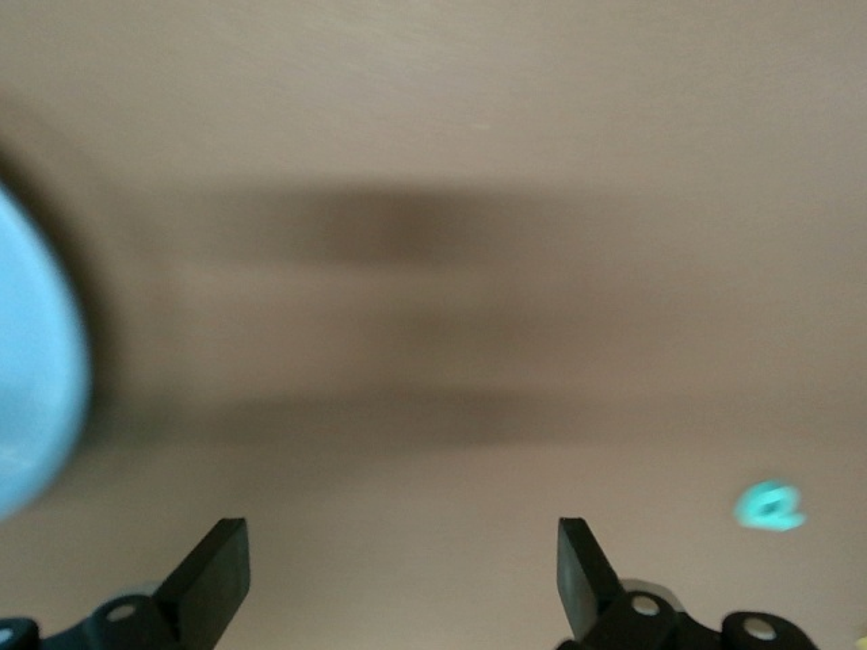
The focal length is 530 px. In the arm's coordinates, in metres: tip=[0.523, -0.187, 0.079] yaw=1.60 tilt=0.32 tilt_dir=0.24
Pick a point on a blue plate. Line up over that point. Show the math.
Blue plate: at (44, 337)
Where the gripper would land: (401, 393)
Gap right in the picture ≈ -0.136 m
Gap up in the picture ≈ 0.044 m
Picture right, in the arm's axes = (cos(yaw), sin(yaw)) = (cos(1.60), sin(1.60)) = (-0.029, 1.000)
Picture up, in the arm's axes = (-sin(yaw), cos(yaw)) = (-1.000, -0.029)
Move = gap right × picture right + gap up × picture up = -0.136 × (-0.029, 1.000) + 0.044 × (-1.000, -0.029) = (-0.040, -0.137) m
Target = tip + move = (0.523, -0.187) + (-0.040, -0.137) = (0.483, -0.324) m
Length of the move = √((-0.040)² + (-0.137)²) = 0.143 m
Lined up to begin with (within 0.02 m)? 0.143 ≥ 0.02, so no
